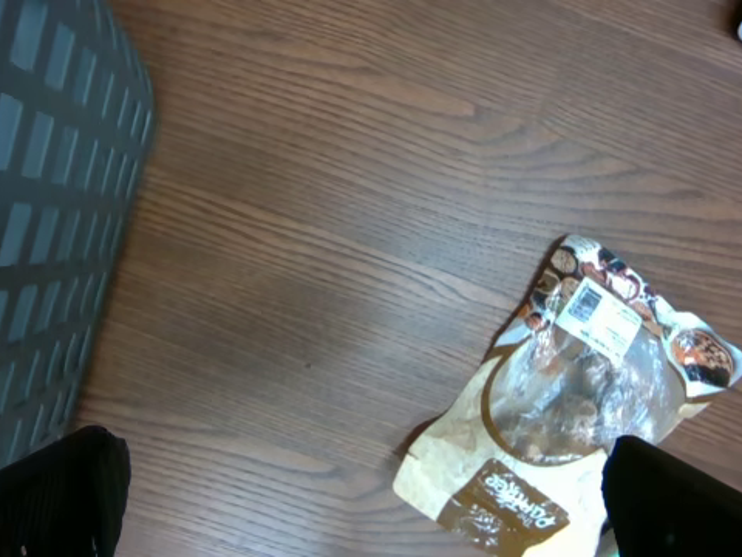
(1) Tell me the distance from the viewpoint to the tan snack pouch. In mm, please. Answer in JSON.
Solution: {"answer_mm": 344}
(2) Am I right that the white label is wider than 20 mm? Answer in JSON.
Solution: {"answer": true}
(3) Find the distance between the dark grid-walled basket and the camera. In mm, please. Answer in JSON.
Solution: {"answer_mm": 179}
